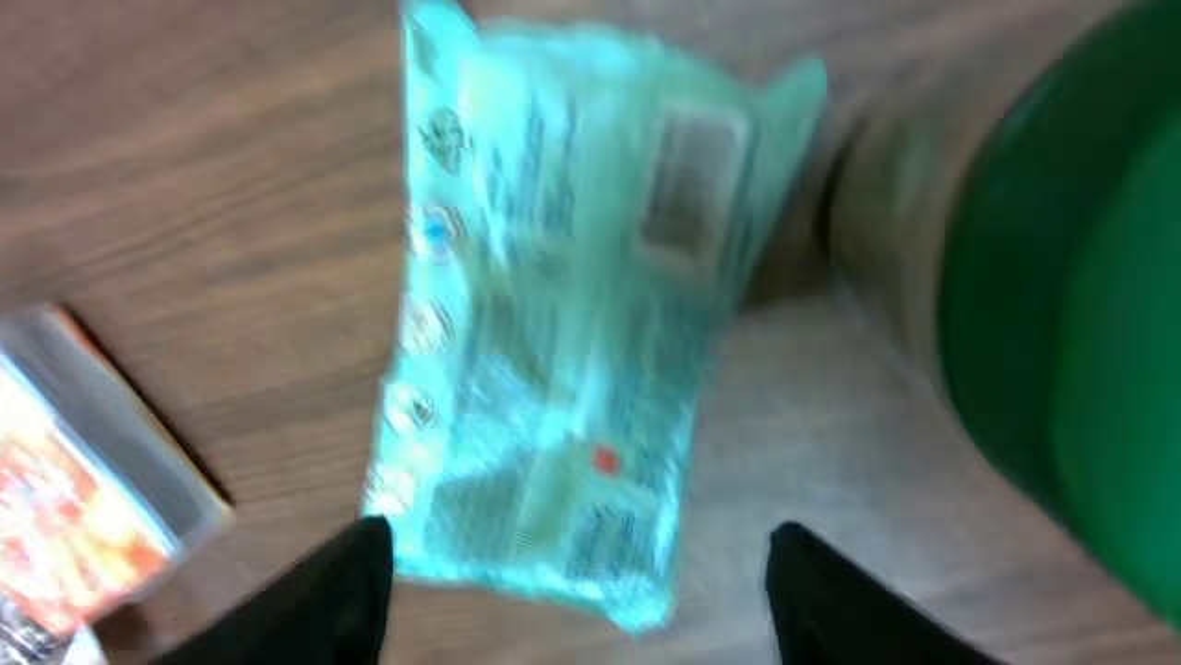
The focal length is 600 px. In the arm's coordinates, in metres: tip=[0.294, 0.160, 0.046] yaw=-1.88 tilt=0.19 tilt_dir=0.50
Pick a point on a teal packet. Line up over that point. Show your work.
Teal packet: pixel (552, 316)
Spot straight below the gripper: (612, 428)
Error right in the picture: about -0.013 m
Error up in the picture: about 0.025 m
Picture right, in the arm's axes = (cos(yaw), sin(yaw)) = (cos(-1.88), sin(-1.88)) = (-0.304, -0.953)
Picture up, in the arm's axes = (-sin(yaw), cos(yaw)) = (0.953, -0.304)
Move = error right * picture right + error up * picture up = -0.013 * (-0.304, -0.953) + 0.025 * (0.953, -0.304) = (0.028, 0.005) m
Goal = tip + move = (0.294, 0.160) + (0.028, 0.005) = (0.322, 0.165) m
Length of the move = sqrt(0.028^2 + 0.005^2) = 0.028 m
Lined up to begin with (within 0.02 m)? 0.028 >= 0.02, so no
